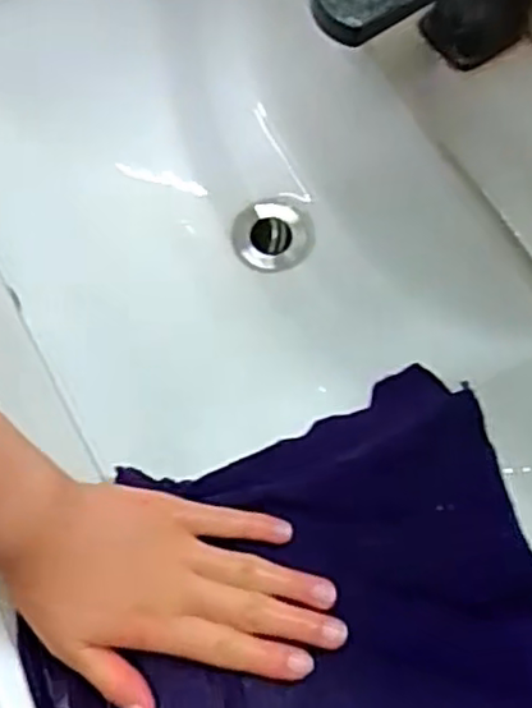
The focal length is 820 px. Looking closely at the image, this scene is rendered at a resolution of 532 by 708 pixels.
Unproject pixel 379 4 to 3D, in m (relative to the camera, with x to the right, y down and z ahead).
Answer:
(0.056, -0.172, 0.395)

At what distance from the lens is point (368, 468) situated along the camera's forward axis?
45.2 cm

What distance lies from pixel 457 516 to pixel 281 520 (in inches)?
3.61

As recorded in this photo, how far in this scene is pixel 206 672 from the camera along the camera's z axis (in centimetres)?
41.6

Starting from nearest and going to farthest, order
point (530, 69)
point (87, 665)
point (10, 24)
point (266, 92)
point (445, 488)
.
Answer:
point (87, 665) → point (445, 488) → point (530, 69) → point (10, 24) → point (266, 92)

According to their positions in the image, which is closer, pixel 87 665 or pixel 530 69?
pixel 87 665

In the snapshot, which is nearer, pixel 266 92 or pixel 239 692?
pixel 239 692

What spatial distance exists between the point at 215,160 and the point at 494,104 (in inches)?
8.84

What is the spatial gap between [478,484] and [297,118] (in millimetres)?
329

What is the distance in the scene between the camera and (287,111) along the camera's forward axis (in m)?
0.631

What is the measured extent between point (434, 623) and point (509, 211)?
0.796 ft

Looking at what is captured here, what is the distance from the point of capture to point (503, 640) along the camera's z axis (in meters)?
0.419

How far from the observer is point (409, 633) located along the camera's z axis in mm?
423

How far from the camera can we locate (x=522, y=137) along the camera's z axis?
49.6 centimetres

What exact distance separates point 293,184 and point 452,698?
15.50 inches

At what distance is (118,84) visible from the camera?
23.75 inches

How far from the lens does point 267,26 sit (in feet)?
1.945

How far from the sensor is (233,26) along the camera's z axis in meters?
0.592

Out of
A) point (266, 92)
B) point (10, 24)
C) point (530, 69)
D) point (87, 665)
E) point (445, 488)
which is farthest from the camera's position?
point (266, 92)

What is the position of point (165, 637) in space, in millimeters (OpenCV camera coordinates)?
(-48, 135, 403)

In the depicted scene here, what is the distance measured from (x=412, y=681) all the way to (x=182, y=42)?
0.451 meters

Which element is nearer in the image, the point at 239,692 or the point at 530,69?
the point at 239,692

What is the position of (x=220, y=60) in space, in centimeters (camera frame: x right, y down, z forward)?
(-3.4, -22.1, 60.4)
